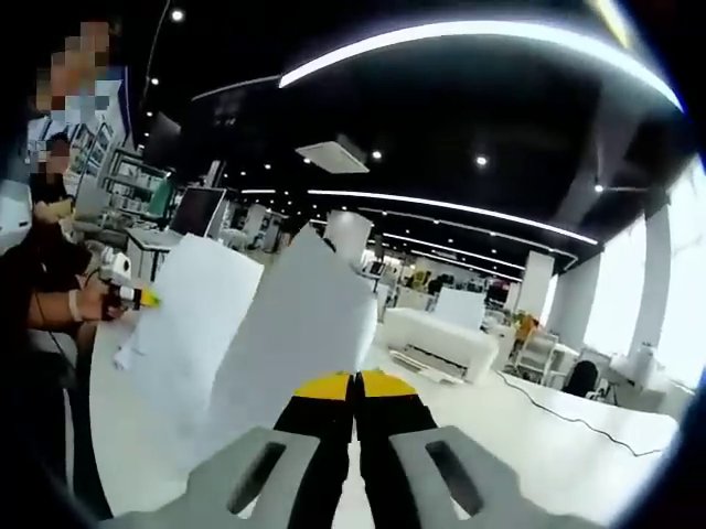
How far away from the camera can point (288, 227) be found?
5.303 m

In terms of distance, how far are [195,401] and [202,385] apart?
0.047 m

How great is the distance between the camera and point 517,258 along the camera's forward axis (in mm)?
4820

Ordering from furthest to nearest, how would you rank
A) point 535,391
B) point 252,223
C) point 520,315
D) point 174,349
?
point 252,223 > point 520,315 > point 535,391 > point 174,349

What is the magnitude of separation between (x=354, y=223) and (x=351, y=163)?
2.575m

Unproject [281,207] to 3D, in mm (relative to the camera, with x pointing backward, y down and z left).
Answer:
(-5435, -1488, 1787)

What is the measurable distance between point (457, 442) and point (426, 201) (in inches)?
183.98

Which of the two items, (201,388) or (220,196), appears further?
(220,196)

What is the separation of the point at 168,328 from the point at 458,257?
5.926 meters

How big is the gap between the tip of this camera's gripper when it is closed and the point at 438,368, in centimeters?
69.6

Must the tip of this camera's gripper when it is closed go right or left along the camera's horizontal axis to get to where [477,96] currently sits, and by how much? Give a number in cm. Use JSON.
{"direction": "right", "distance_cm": 124.8}

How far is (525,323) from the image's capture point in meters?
2.295

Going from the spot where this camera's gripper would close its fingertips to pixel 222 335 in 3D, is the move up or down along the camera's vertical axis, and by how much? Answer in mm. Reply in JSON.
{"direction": "down", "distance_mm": 76}

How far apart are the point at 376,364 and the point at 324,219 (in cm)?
544.2

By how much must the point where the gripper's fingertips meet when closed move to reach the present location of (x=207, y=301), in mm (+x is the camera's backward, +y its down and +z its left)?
(-265, 12, 301)

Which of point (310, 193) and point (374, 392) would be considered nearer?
point (374, 392)

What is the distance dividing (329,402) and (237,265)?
448 mm

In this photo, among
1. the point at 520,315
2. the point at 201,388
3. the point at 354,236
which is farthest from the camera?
the point at 354,236

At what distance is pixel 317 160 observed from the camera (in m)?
3.559

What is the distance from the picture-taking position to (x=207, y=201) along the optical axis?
0.764m

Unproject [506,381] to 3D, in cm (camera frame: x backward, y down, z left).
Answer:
(-69.2, 45.5, -60.7)

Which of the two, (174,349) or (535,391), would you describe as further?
(535,391)

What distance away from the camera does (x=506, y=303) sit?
4764 millimetres

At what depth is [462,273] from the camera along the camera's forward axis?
536.1cm

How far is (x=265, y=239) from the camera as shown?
207.61 inches

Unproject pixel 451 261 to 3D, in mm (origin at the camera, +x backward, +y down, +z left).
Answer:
(-5502, -150, -2465)

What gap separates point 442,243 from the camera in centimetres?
563.0
